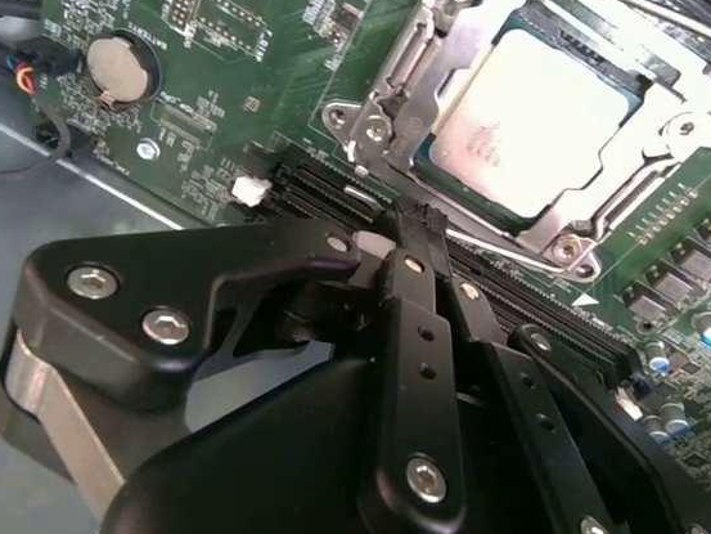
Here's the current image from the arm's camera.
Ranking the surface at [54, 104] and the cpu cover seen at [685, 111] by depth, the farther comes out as the surface at [54, 104].
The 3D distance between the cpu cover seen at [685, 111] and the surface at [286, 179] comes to 112 millimeters.
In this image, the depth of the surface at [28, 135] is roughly 180 millimeters.
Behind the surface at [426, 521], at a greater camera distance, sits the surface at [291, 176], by 102 millimeters.
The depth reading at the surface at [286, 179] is 155 millimeters.
